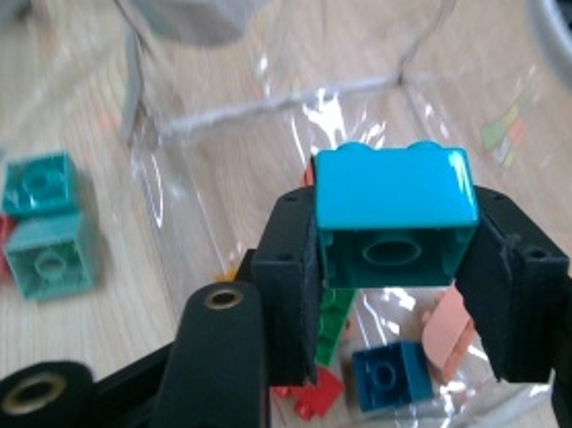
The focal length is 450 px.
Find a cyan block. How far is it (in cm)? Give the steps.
Position in the image: (398, 202)
Opposite edges: (317, 215), (478, 215)
Apparent size = 478 - 317 = 161 px
Real size: about 2.7 cm
Distance = focal length * real size / apparent size = 450 * 2.7 / 161 = 7.5 cm
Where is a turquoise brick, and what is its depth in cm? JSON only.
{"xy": [40, 192], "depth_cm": 23.7}
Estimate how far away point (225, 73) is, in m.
0.317
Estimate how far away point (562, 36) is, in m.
0.114
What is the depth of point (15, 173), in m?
0.237
